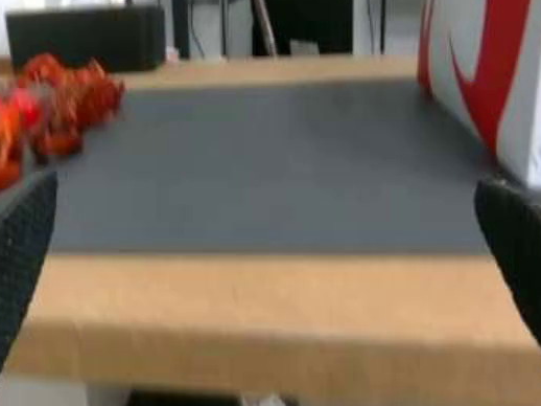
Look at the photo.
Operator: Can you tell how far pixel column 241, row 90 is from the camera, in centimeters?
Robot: I'd say 58.8 centimeters.
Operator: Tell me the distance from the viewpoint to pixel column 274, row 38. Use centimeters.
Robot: 282.9 centimeters or so.
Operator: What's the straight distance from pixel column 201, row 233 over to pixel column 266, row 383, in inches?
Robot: About 3.5 inches, straight-line.
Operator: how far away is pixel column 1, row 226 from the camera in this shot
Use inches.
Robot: Somewhere near 3.6 inches.
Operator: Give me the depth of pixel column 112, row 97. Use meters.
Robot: Its depth is about 0.506 meters.
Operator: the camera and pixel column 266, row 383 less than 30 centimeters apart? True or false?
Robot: True.
